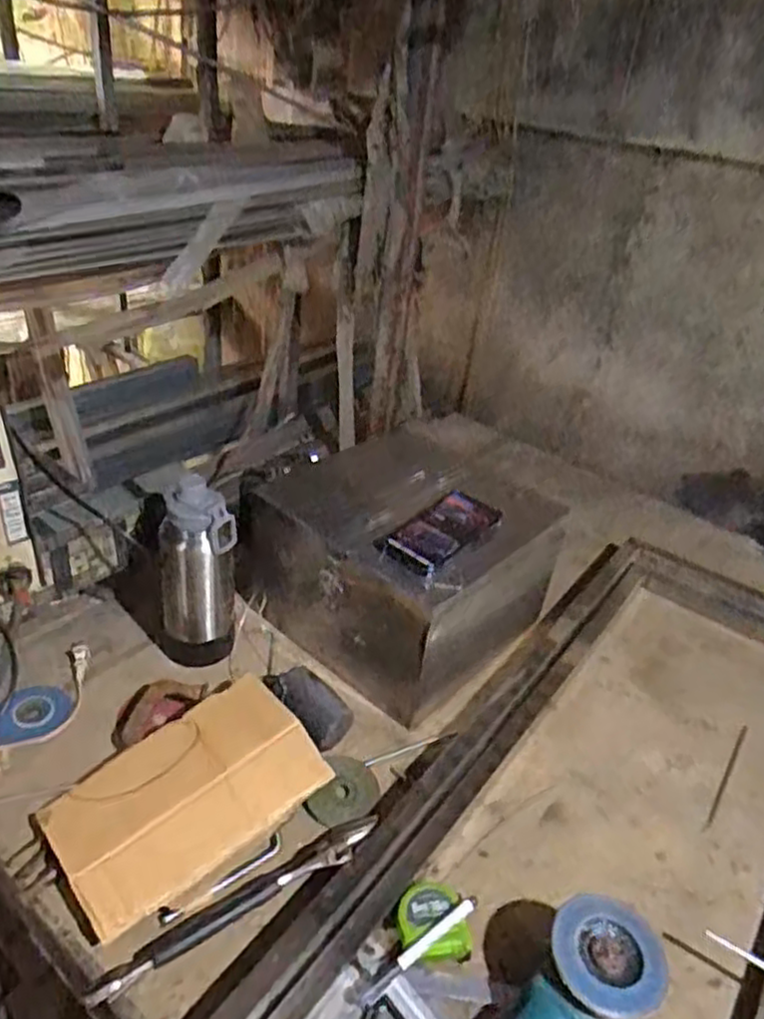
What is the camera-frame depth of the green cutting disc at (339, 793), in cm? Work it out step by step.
Opposite edges: (359, 759), (326, 828)
Actual size across the view ~ 8.4 cm
Apparent size = sqrt((359 - 326)**2 + (828 - 759)**2) = 76 px
Focal length ~ 730 px
Distance from the camera = focal length * actual size / apparent size = 730 * 8.4 / 76 = 80.7 cm
